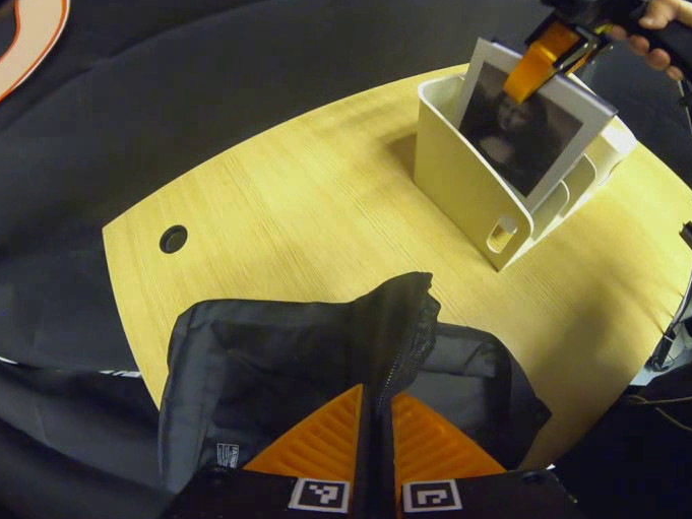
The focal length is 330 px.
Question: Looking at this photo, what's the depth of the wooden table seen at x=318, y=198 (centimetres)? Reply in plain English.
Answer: It's about 50.8 centimeters away.

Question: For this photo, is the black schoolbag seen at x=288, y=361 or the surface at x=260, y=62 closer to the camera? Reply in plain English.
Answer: Should be the black schoolbag seen at x=288, y=361.

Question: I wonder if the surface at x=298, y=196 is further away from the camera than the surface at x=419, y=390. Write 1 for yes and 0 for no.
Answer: 1

